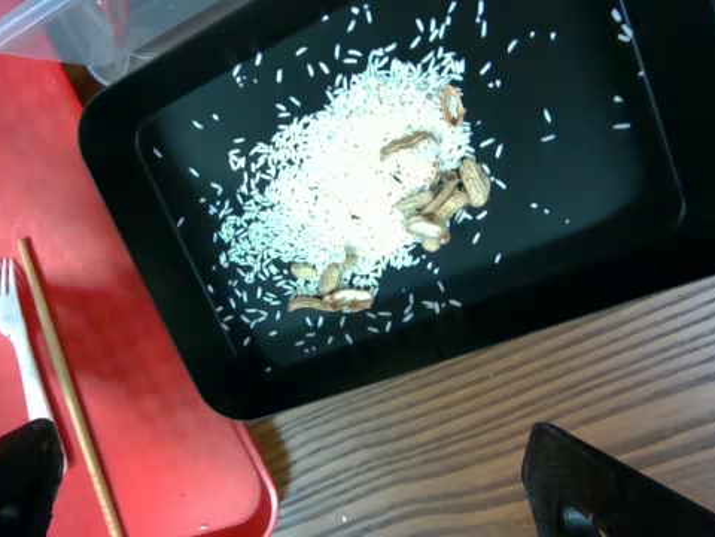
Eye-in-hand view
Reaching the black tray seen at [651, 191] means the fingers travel 172 mm to the right, 8 mm up and 155 mm forward.
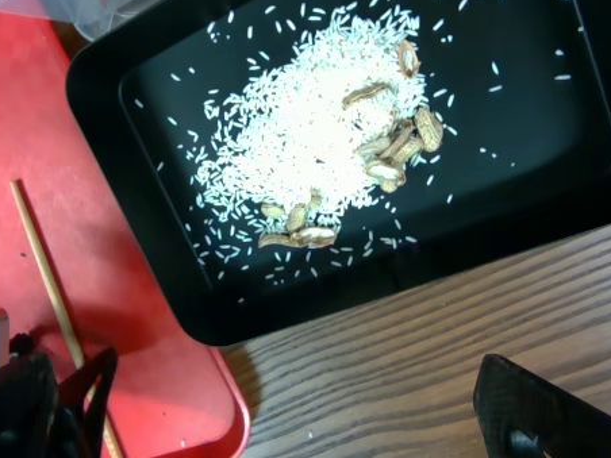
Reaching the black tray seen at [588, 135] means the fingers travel 170 mm to the right, 13 mm up and 155 mm forward.
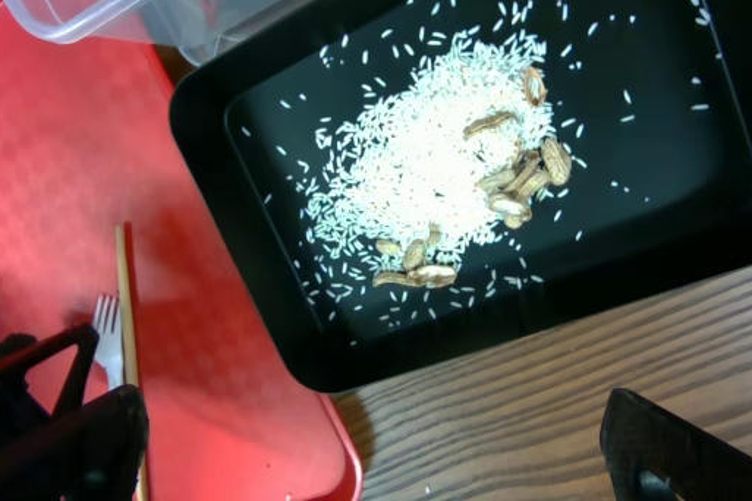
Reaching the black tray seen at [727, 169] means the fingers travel 173 mm to the right, 5 mm up and 154 mm forward.
